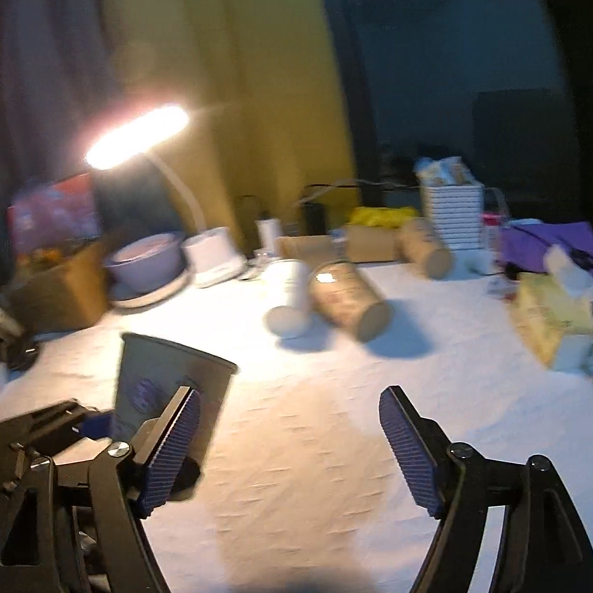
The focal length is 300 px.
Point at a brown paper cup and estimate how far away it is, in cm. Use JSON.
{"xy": [343, 295], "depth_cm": 31.3}
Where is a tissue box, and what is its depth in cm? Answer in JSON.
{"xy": [537, 319], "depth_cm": 23.1}
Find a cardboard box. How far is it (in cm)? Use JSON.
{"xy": [66, 297], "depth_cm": 43.5}
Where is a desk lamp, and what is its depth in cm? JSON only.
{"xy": [214, 258], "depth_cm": 55.3}
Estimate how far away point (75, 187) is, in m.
0.494
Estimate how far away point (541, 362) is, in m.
0.219
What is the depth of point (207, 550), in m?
0.158
